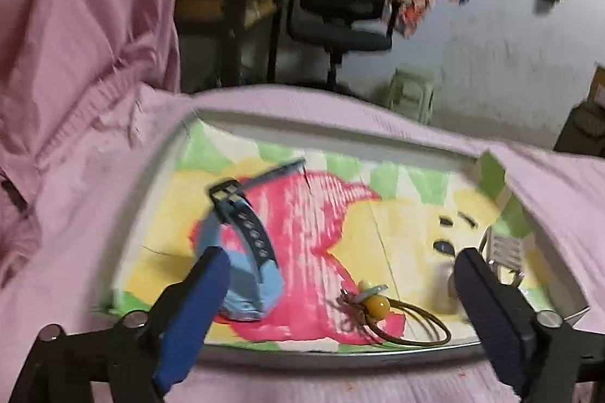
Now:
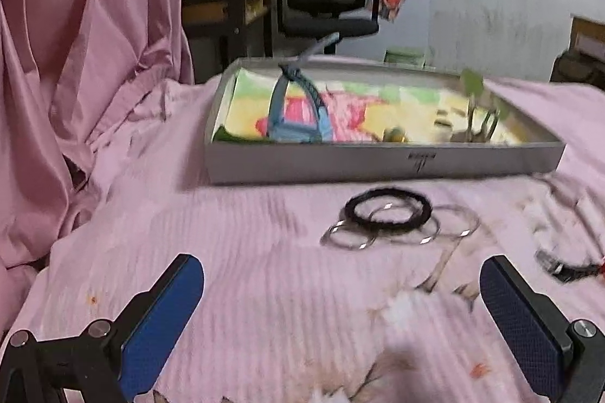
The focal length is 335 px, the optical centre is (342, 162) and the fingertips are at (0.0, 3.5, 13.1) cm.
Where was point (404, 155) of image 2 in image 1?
[374, 361]
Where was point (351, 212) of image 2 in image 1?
out of view
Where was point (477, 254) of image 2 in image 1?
out of view
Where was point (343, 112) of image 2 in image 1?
[314, 218]
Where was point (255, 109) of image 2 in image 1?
[199, 197]
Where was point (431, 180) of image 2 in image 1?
[407, 377]
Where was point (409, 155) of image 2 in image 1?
[379, 359]
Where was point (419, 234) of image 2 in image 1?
out of view
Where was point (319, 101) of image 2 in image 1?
[261, 250]
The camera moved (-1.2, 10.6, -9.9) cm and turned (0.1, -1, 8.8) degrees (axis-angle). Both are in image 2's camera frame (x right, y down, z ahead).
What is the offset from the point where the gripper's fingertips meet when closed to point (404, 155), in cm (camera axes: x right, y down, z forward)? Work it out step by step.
Same point in image 1: (374, 361)
Lens distortion: too large to triangulate
Depth by eye ~ 25.3 cm
Right of the camera = (x - centre x) * depth / focal length = (404 - 342) * 25.3 / 335 = 4.7 cm
Down from the camera = (y - centre y) * depth / focal length = (155 - 162) * 25.3 / 335 = -0.5 cm
Offset = (right, down, depth) - fingertips = (4.7, -0.5, 25.3) - (0.0, 3.5, 13.1) = (4.7, -4.0, 12.2) cm
Between the fingers? no
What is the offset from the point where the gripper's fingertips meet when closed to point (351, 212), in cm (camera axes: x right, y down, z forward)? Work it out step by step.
Same point in image 1: out of view, so can't triangulate
Depth by eye ~ 20.8 cm
Right of the camera = (x - centre x) * depth / focal length = (351 - 342) * 20.8 / 335 = 0.6 cm
Down from the camera = (y - centre y) * depth / focal length = (212 - 162) * 20.8 / 335 = 3.1 cm
Offset = (right, down, depth) - fingertips = (0.6, 3.1, 20.8) - (0.0, 3.5, 13.1) = (0.6, -0.4, 7.7) cm
Between the fingers? no
